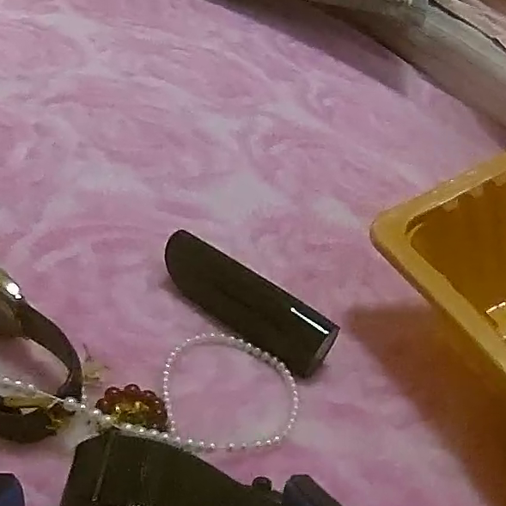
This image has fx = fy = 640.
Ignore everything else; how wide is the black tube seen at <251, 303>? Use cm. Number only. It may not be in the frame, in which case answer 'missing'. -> 2.4
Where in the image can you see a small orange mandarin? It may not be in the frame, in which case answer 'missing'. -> missing
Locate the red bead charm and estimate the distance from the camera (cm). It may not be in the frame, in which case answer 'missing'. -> <131, 404>, 19.6 cm
